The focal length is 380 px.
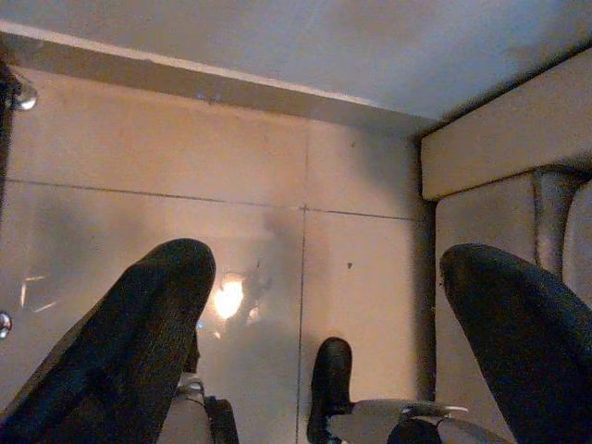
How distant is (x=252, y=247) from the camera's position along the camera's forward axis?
64.3 cm

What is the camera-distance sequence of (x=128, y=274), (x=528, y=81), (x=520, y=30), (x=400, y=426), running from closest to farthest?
1. (x=128, y=274)
2. (x=400, y=426)
3. (x=520, y=30)
4. (x=528, y=81)

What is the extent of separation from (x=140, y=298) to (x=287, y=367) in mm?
620

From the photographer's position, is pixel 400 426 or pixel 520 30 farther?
pixel 520 30

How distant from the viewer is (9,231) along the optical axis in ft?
1.807

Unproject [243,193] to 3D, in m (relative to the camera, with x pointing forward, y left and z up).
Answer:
(0.643, 0.095, 0.050)

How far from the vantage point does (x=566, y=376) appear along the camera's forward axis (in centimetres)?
6.4

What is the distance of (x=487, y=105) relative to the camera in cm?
60.3

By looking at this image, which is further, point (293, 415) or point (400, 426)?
point (293, 415)

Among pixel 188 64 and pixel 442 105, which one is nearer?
pixel 188 64

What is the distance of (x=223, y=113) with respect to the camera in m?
0.636

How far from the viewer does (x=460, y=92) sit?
61.0cm

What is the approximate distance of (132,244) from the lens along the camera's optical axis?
595 mm

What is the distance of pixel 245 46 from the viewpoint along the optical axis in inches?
20.56

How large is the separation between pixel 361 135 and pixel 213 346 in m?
0.450

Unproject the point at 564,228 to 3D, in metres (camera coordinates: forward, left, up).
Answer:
(0.495, -0.352, -0.008)

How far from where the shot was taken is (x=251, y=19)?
46.2cm

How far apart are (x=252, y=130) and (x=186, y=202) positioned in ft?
0.544

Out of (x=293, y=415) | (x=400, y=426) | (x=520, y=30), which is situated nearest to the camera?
(x=400, y=426)

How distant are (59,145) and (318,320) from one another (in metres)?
0.506

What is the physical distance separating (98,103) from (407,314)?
64.5 centimetres

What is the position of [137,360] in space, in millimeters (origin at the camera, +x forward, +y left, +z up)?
(65, 28, -24)

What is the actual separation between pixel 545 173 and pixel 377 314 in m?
0.353
